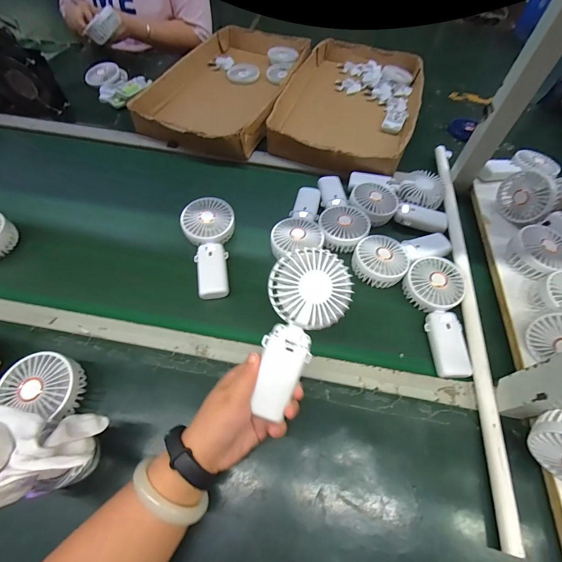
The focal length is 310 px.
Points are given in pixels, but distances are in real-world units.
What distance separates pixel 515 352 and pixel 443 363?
0.356 feet

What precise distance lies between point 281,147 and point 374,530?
64.9cm

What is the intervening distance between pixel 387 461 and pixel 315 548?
0.121 m

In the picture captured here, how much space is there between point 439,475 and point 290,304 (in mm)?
280

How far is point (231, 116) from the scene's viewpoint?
2.217 ft

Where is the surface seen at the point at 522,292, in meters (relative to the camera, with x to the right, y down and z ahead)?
(0.377, 0.019, 0.479)

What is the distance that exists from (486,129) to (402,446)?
52.5cm

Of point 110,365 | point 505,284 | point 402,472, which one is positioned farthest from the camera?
point 505,284

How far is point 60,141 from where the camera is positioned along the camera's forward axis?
33.14 inches

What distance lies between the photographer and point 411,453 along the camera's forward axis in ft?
1.238

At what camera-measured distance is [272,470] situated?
362 millimetres

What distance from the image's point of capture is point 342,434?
1.257 ft

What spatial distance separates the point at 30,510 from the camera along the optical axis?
0.327 meters

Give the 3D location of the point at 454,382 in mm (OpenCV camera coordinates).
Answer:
(241, 141, 427)

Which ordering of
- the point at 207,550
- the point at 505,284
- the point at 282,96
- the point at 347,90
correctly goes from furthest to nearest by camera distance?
the point at 347,90 → the point at 282,96 → the point at 505,284 → the point at 207,550

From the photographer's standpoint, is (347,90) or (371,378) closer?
(371,378)

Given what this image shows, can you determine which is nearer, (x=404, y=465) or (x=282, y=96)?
(x=404, y=465)

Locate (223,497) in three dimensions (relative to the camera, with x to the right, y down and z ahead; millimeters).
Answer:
(-64, 244, 346)

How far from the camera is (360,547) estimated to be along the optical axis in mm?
330

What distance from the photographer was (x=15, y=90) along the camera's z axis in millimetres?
697

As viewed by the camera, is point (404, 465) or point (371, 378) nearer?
point (404, 465)

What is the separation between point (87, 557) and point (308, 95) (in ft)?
2.999

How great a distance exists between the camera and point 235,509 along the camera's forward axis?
0.344 meters
